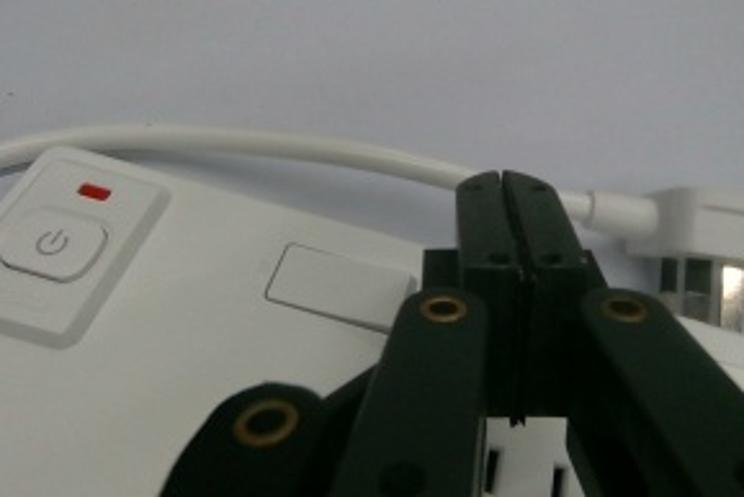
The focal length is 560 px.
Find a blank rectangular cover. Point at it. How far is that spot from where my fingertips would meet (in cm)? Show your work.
Where the fingertips would meet: pixel (490, 225), depth: about 11.4 cm
Blank rectangular cover: pixel (333, 287), depth: about 11.7 cm
Forward = object depth - fingertip depth = 11.7 - 11.4 = 0.3 cm
Right of the fingertips: about -3.3 cm
Down from the fingertips: about 1.3 cm
Total distance = sqrt(forward^2 + right^2 + down^2) = sqrt(0.3^2 + (-3.3)^2 + 1.3^2) = 3.6 cm
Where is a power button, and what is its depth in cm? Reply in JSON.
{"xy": [50, 243], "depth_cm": 11.2}
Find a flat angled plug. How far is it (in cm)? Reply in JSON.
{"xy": [722, 230], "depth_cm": 13.2}
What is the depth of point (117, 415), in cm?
9.9
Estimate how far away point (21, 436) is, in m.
0.095
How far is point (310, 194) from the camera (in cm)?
16.2
